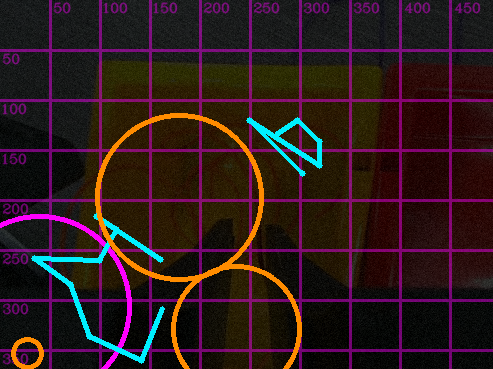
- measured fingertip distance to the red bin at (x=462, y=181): 11.6 centimetres
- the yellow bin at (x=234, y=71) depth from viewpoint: 14.6 centimetres
